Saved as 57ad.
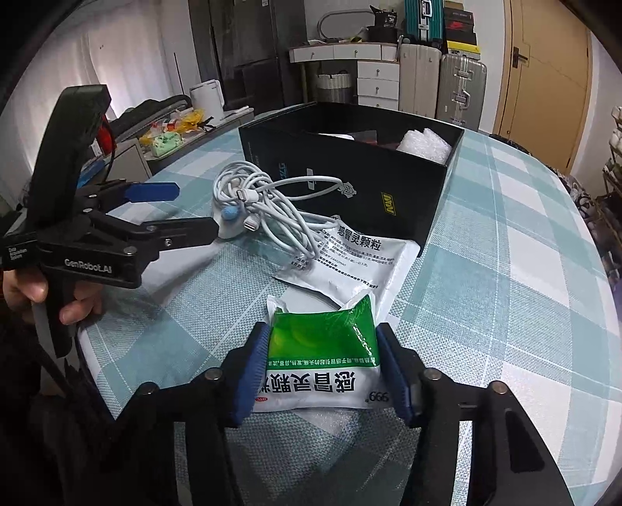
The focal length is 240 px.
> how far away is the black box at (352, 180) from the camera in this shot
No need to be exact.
Roughly 6 inches.
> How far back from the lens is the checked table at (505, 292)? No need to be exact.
5 inches.
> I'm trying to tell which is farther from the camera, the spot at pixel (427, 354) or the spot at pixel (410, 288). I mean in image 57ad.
That's the spot at pixel (410, 288).
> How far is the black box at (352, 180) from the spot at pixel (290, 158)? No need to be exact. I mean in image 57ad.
About 2 inches.
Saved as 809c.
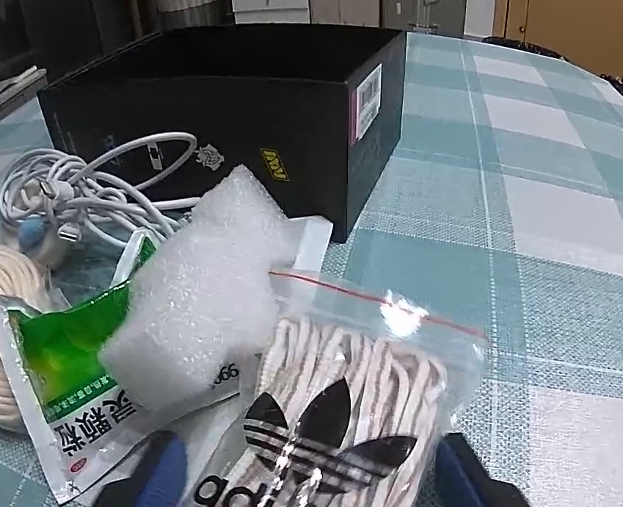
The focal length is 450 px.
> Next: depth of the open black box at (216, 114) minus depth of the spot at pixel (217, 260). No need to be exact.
About 2 inches further away.
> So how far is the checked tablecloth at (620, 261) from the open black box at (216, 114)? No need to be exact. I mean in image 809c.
Roughly 8 inches.
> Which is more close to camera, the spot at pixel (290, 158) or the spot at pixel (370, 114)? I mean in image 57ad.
The spot at pixel (290, 158), I think.
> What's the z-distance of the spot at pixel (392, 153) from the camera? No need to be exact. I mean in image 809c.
Close to 11 inches.
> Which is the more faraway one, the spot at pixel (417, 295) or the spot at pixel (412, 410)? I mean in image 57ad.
The spot at pixel (417, 295), I'd say.
